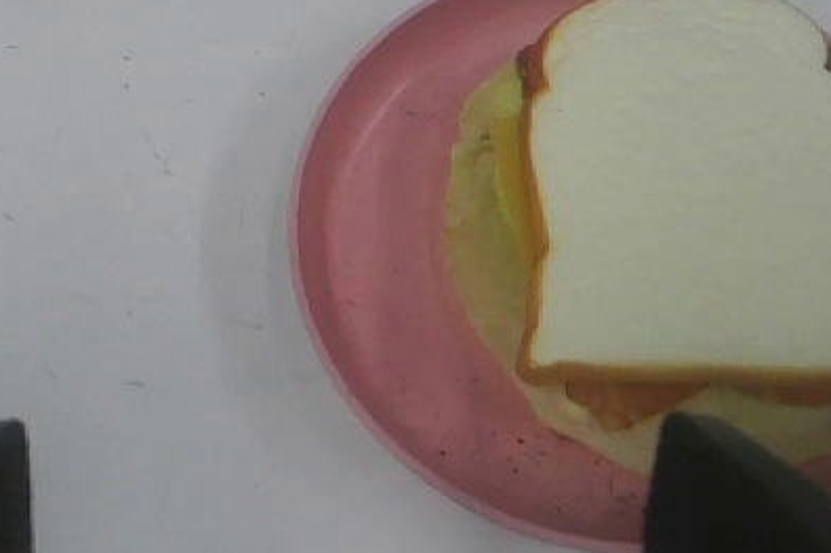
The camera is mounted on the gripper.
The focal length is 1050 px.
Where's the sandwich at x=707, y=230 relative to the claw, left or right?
Right, that's it.
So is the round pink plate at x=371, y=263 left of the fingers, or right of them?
From what I can see, right.
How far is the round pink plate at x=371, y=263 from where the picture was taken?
Close to 364 millimetres.
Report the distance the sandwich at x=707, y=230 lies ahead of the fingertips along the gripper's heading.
Estimated 188 millimetres.
